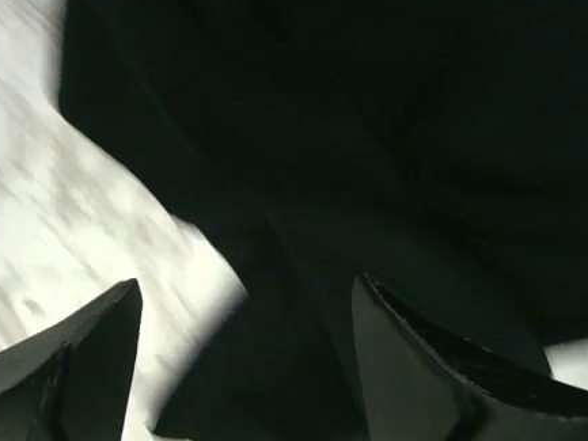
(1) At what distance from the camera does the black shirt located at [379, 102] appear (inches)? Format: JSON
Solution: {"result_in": 9.1}
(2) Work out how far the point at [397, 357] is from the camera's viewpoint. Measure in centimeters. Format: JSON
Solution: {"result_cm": 10.7}
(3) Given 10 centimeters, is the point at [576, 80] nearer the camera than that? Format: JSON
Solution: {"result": false}
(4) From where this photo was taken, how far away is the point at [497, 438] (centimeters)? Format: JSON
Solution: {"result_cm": 6.5}
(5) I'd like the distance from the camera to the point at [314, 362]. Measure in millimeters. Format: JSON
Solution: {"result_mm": 282}
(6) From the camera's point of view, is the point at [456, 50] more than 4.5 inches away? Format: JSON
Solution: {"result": true}
